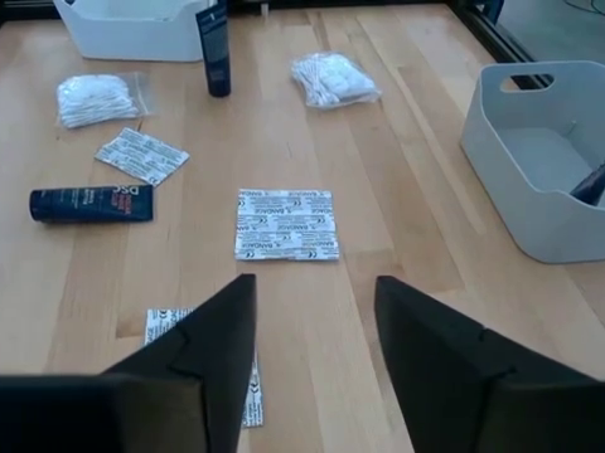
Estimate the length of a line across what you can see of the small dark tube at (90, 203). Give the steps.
Actual size ≈ 3.2 cm
Opposite edges: (90, 188), (91, 222)
Size in pixels = √((91 − 90)² + (222 − 188)²) = 34 px
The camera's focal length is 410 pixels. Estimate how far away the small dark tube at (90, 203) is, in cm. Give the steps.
Distance = focal length × actual size ÷ size in pixels = 410 × 3.2 ÷ 34 = 38.6 cm
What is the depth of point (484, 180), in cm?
40.6
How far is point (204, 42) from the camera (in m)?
0.452
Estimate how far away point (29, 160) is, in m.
0.429
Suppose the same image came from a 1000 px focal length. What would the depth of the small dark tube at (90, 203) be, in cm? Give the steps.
Distance = focal length × actual size ÷ size in pixels = 1000 × 3.2 ÷ 34 = 94.1 cm
